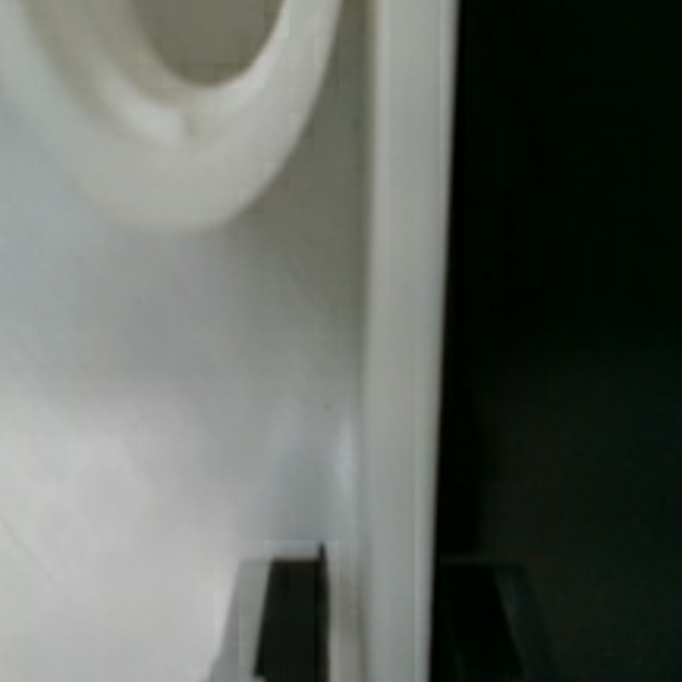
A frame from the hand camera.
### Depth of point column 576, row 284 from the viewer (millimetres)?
approx. 80 millimetres

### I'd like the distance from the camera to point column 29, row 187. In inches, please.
approx. 2.7 inches

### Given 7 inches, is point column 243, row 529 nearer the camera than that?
yes

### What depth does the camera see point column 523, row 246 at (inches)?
approx. 3.1 inches

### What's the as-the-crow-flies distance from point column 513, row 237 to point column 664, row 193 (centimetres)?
approx. 2.3 centimetres

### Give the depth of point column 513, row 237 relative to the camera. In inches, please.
approx. 3.1 inches

